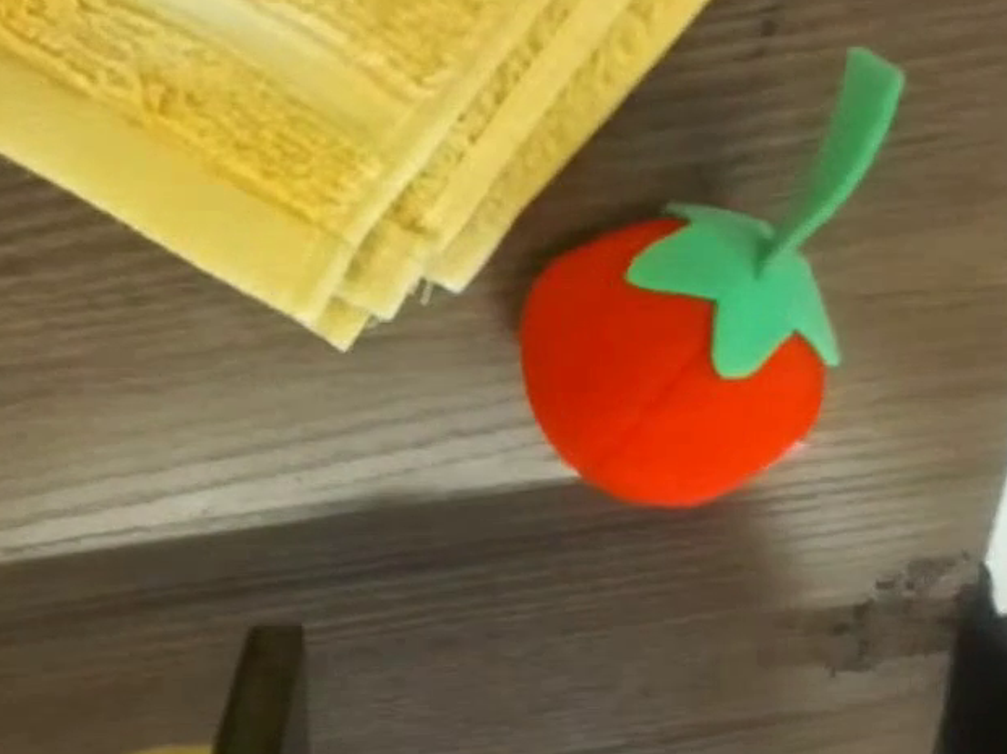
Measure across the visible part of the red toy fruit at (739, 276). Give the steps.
True span ~ 4.2 cm
Opposite edges: (687, 202), (823, 396)
Span in the image = sqrt((823 - 687)**2 + (396 - 202)**2) = 237 px
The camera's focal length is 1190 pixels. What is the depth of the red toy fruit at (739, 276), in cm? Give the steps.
Depth = focal length * true span / span in the image = 1190 * 4.2 / 237 = 21.1 cm
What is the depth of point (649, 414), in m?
0.211
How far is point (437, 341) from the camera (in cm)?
22.9
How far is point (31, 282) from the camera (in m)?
0.211
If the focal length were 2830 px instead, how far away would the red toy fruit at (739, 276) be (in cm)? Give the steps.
Depth = focal length * true span / span in the image = 2830 * 4.2 / 237 = 50.2 cm
